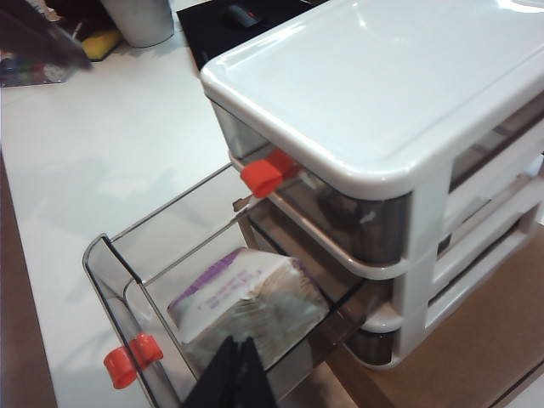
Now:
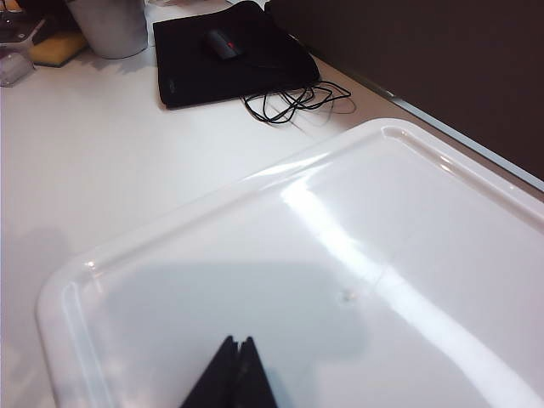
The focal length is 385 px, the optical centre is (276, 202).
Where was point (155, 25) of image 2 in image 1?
[178, 13]
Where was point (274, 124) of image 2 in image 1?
hidden
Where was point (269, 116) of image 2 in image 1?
hidden
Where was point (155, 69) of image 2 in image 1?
[187, 48]
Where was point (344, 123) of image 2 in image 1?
hidden
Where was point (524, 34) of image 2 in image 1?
out of view
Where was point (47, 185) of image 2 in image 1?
[115, 148]
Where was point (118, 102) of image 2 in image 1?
[159, 78]
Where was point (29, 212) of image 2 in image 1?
[105, 168]
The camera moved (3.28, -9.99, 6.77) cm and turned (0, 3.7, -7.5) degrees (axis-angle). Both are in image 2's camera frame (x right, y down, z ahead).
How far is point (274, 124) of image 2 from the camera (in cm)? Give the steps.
Match in image 1: hidden, so can't triangulate
Depth by eye ≈ 61.3 cm
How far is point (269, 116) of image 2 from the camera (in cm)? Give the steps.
Match in image 1: hidden, so can't triangulate
Depth by eye ≈ 62.9 cm
